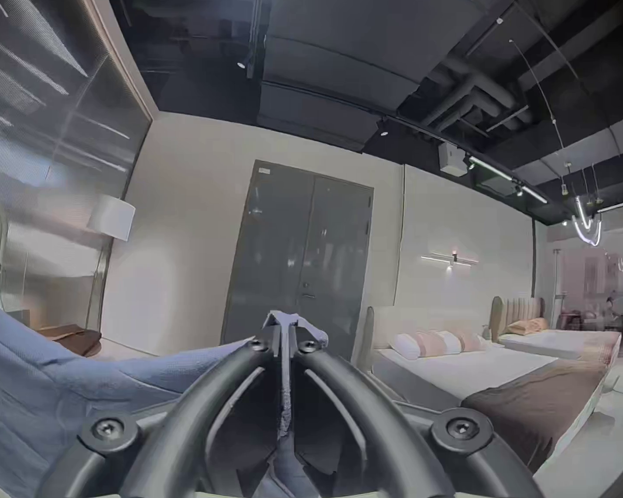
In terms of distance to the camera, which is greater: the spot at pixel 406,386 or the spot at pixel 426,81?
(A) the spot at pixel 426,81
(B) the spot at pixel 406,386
(A)

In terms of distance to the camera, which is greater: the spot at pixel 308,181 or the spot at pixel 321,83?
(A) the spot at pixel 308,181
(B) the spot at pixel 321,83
(A)

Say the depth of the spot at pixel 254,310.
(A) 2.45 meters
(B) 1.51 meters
(A)

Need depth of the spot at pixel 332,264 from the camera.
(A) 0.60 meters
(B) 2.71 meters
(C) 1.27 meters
(B)

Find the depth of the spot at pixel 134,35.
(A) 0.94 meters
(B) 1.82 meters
(B)

